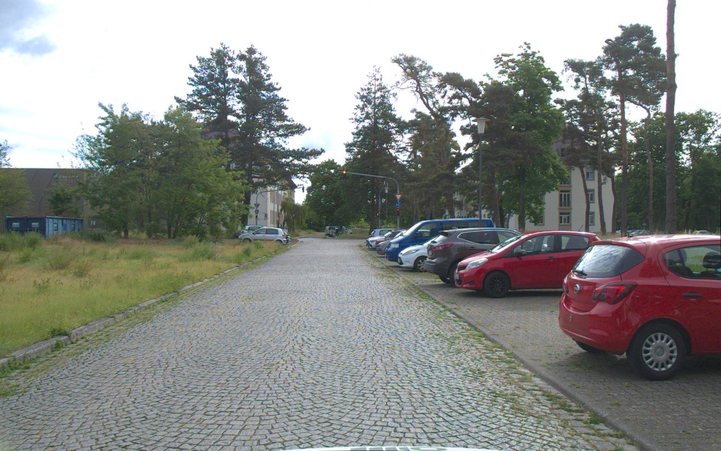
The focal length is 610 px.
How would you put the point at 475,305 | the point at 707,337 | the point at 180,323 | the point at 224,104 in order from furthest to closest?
the point at 224,104 > the point at 475,305 > the point at 180,323 > the point at 707,337

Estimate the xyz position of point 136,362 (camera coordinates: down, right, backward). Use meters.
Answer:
(1.55, -2.68, -7.05)

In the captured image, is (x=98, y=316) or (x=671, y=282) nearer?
(x=671, y=282)

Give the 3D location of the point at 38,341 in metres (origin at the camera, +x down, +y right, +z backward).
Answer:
(1.51, -4.33, -8.00)

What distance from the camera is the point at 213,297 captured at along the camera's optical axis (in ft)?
44.6

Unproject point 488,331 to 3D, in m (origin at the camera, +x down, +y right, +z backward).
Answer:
(1.63, 1.91, -9.46)

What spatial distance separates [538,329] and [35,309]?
27.6 ft

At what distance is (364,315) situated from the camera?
35.3 ft

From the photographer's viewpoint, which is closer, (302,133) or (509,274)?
(509,274)

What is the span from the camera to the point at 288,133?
69.4m

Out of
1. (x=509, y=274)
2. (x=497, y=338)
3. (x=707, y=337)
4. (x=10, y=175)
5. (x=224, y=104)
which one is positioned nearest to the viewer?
(x=707, y=337)

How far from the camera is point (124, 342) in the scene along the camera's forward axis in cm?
830

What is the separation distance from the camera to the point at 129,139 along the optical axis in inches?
1772

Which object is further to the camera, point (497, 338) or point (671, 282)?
point (497, 338)

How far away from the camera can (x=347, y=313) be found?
431 inches

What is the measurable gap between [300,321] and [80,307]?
148 inches

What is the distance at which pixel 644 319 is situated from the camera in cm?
641

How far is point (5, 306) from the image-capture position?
1050 cm

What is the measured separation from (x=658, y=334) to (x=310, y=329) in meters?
4.75

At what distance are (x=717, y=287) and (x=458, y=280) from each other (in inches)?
349

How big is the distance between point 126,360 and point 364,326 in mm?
3582

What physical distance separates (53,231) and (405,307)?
35.3 metres

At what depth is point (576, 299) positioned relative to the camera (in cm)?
751
